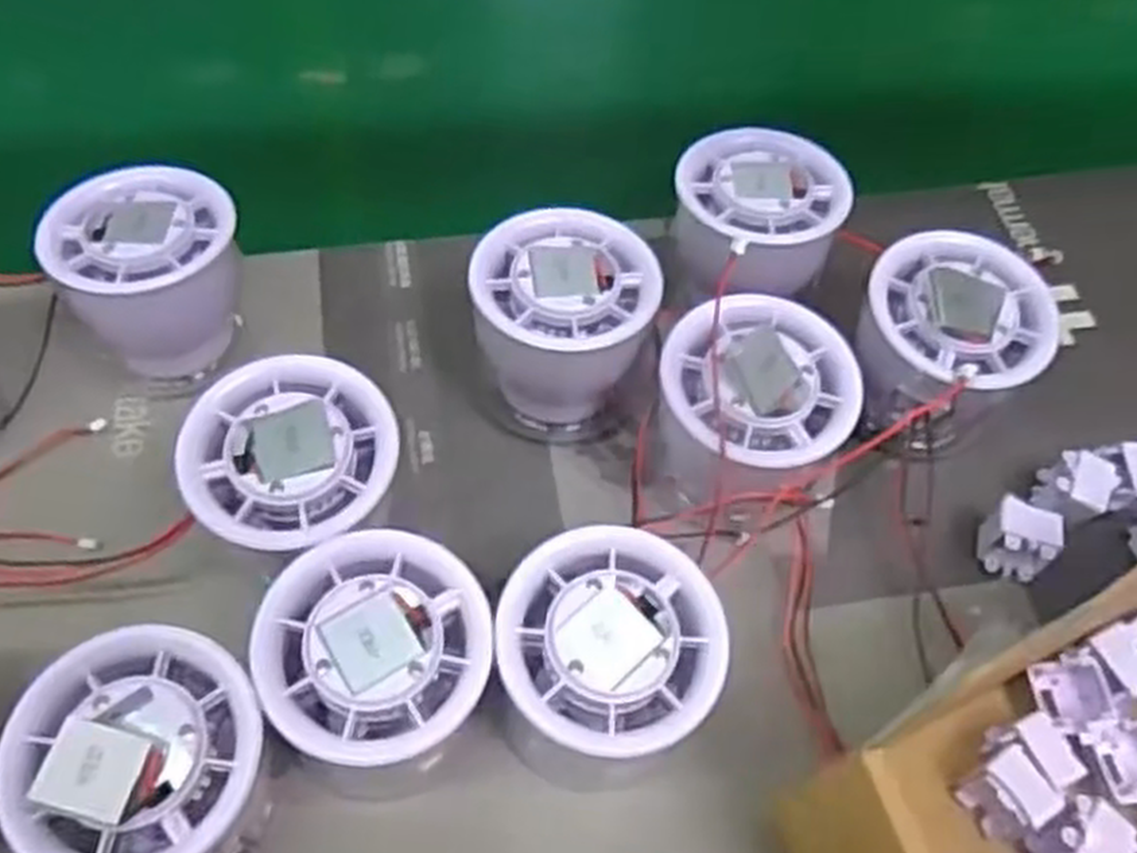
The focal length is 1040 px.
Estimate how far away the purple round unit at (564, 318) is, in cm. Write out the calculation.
Endpoints: (564, 207), (564, 428)
Physical span ≈ 7.2 cm
Apparent span = 428 − 207 = 221 px
Distance = focal length × physical span ÷ apparent span = 1040 × 7.2 ÷ 221 = 33.9 cm
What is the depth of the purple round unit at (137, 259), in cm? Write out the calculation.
Endpoints: (149, 164), (149, 379)
Physical span ≈ 7.1 cm
Apparent span = 379 − 164 = 215 px
Distance = focal length × physical span ÷ apparent span = 1040 × 7.1 ÷ 215 = 34.3 cm
